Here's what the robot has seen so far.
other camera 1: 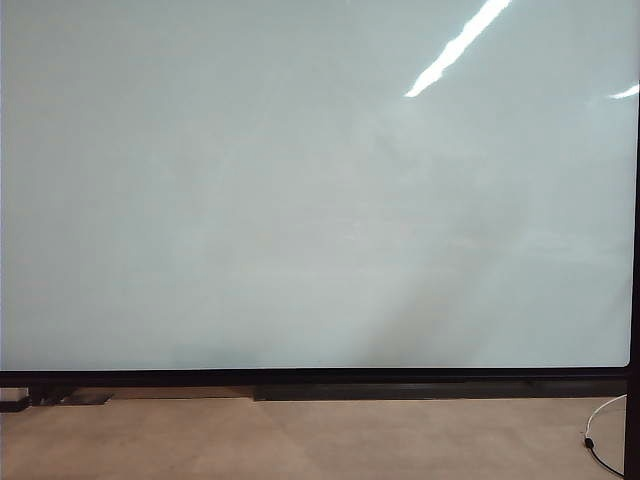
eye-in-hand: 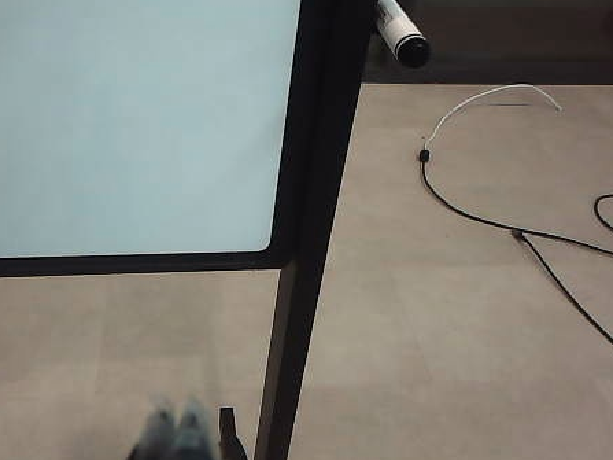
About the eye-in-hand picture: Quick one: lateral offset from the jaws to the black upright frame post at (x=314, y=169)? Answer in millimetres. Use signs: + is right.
+52
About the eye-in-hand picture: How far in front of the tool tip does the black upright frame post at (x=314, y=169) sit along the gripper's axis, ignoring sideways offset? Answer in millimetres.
259
